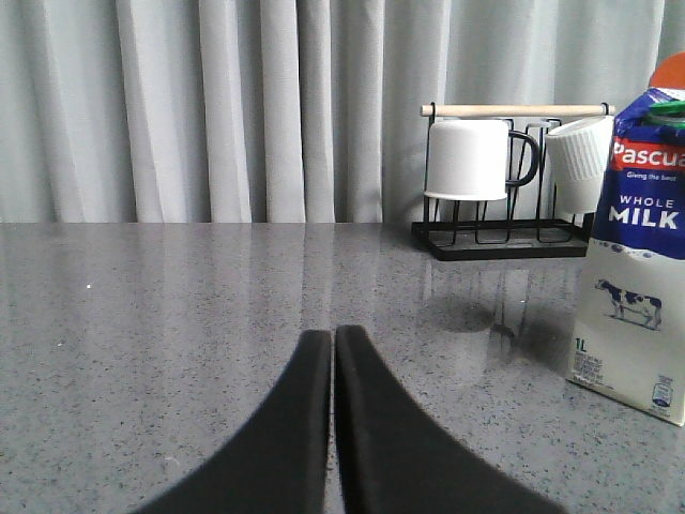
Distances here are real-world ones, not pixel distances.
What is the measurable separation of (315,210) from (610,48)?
461 mm

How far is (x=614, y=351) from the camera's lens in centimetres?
34.1

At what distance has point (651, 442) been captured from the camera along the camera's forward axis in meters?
0.31

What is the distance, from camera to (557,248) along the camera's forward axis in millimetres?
637

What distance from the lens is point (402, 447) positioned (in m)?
0.07

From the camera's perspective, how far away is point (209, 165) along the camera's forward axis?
0.75 meters

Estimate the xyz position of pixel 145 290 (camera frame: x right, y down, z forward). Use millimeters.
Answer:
(-194, 57, 518)

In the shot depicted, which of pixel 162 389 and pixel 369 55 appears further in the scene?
pixel 369 55

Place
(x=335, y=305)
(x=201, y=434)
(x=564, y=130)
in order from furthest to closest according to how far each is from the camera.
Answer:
1. (x=564, y=130)
2. (x=335, y=305)
3. (x=201, y=434)

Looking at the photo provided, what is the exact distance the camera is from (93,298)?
499mm

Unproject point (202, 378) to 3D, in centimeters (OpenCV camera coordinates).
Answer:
(-9.7, 10.1, 36.5)

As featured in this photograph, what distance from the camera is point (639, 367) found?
331mm

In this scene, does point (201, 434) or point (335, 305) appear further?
point (335, 305)

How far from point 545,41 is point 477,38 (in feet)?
0.30

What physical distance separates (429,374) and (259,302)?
0.610 ft

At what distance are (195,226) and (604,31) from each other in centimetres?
61.9

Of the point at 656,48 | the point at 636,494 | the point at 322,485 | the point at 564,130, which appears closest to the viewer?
the point at 322,485

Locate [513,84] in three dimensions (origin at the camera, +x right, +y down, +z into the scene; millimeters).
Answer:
(238, -208, 738)

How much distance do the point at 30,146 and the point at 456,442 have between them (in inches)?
32.12

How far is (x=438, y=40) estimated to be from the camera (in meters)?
0.73

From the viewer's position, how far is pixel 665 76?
0.64 metres

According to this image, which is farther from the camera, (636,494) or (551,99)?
(551,99)

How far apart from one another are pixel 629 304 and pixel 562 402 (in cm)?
7.6
